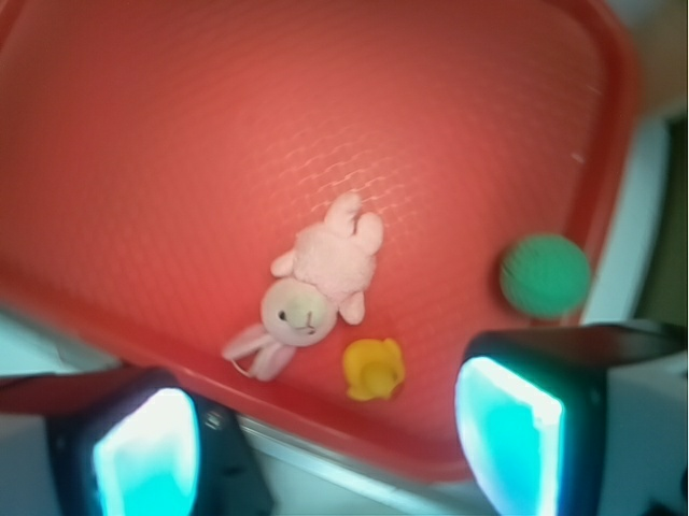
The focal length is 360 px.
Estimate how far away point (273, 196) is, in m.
0.207
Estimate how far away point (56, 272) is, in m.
0.207
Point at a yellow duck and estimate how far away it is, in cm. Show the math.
Position in the image: (371, 360)
Endpoints: (372, 338), (375, 397)
Size in the image = √((375 - 372)² + (397 - 338)²) = 59 px
True size ≈ 3.1 cm
Depth = focal length · true size / size in the image = 360 · 3.1 / 59 = 18.9 cm
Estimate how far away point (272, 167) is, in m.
0.207
